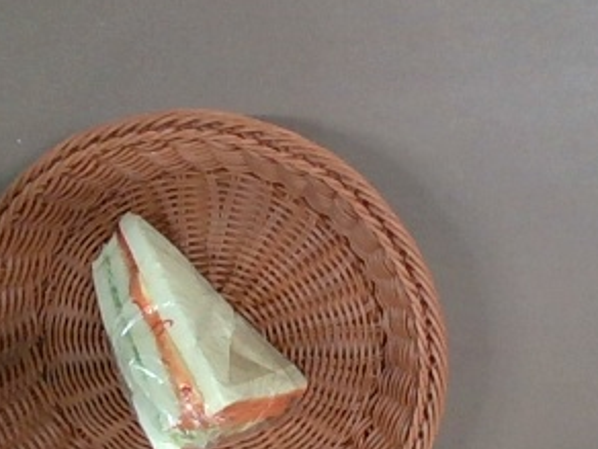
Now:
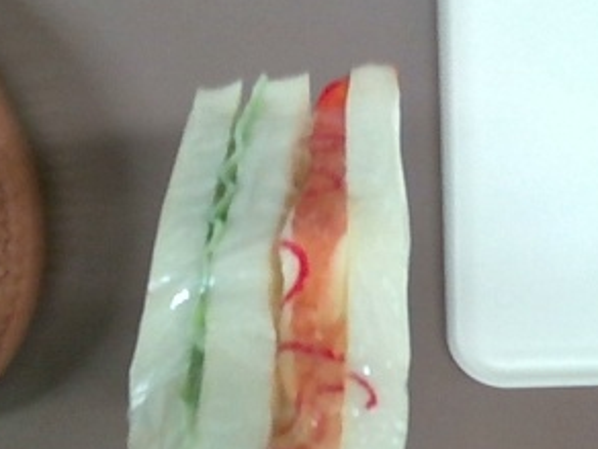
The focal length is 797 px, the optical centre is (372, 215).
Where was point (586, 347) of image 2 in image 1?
out of view
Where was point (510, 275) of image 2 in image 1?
out of view
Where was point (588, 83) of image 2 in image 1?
out of view
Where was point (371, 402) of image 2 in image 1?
out of view
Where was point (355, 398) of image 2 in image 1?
out of view
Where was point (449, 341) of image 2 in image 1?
out of view
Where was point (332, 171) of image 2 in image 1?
out of view
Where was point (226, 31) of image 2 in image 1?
out of view
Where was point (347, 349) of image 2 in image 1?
out of view
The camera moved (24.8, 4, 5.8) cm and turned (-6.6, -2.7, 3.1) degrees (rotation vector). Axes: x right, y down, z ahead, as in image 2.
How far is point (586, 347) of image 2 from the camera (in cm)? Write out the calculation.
In image 1: out of view, so can't triangulate
Estimated depth ≈ 47.1 cm
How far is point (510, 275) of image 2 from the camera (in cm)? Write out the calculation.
In image 1: out of view, so can't triangulate
Estimated depth ≈ 46.1 cm
